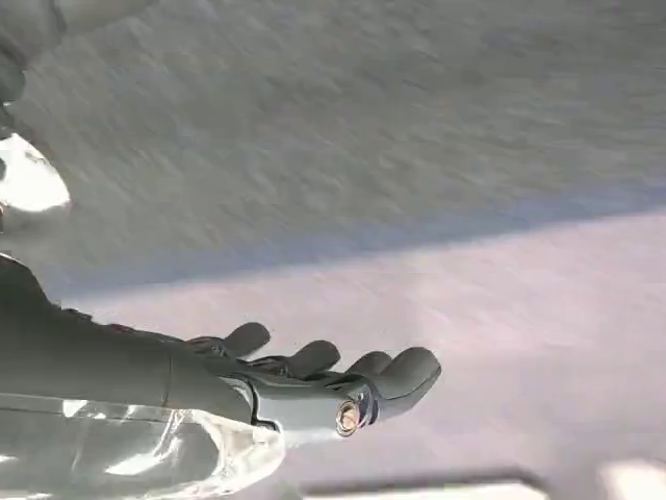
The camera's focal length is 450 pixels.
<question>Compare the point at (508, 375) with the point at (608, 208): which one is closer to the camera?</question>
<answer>Between the point at (608, 208) and the point at (508, 375), the nearer to the camera turns out to be the point at (608, 208).</answer>
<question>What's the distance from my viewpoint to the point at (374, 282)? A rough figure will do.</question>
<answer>The distance between the camera and the point at (374, 282) comes out to 125 cm.</answer>
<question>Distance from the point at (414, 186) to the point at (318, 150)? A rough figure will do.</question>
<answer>The distance from the point at (318, 150) to the point at (414, 186) is 24 cm.</answer>
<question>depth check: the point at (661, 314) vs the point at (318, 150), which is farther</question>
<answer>Between the point at (661, 314) and the point at (318, 150), the more distant from the lens is the point at (661, 314).</answer>
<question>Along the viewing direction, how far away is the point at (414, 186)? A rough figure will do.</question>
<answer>The distance between the lens and the point at (414, 186) is 106 cm.</answer>
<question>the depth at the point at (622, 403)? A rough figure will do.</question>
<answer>The estimated depth of the point at (622, 403) from the camera is 172 cm.</answer>
